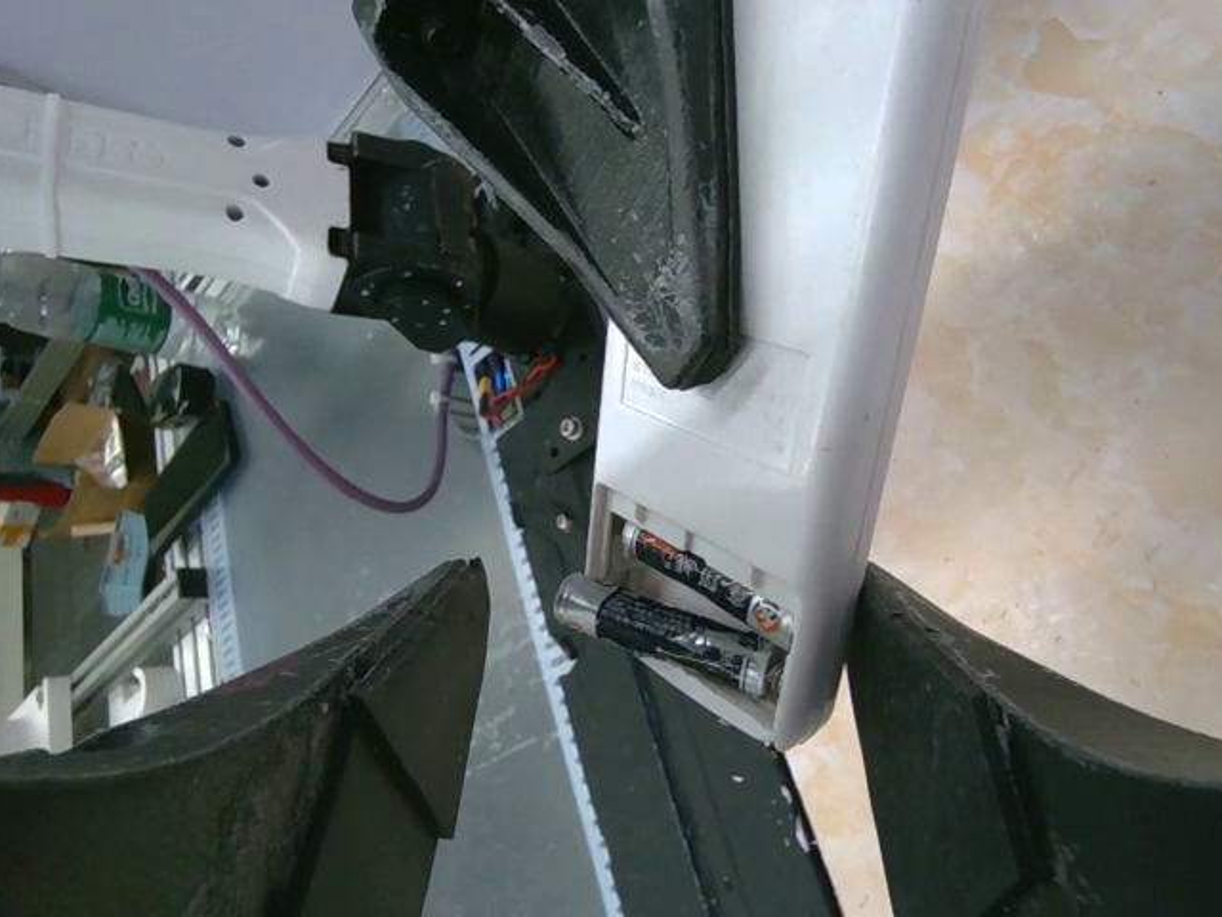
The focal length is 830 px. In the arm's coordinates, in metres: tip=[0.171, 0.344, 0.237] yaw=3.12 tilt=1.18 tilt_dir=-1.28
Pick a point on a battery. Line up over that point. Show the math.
Battery: at (653, 629)
Spot straight below the gripper: (658, 577)
Offset right in the image: about 0.000 m
Offset up in the image: about -0.010 m
Image right, in the arm's axes = (cos(yaw), sin(yaw)) = (cos(3.12), sin(3.12)) = (-1.000, 0.022)
Image up, in the arm's axes = (-sin(yaw), cos(yaw)) = (-0.022, -1.000)
Move = offset right * image right + offset up * image up = 0.000 * (-1.000, 0.022) + (-0.010) * (-0.022, -1.000) = (0.000, 0.010) m
New position = tip + move = (0.171, 0.344) + (0.000, 0.010) = (0.171, 0.354) m
Distance to move = sqrt(0.000^2 + 0.010^2) = 0.010 m
Already lined up (within 0.02 m)? 0.010 < 0.02, so yes
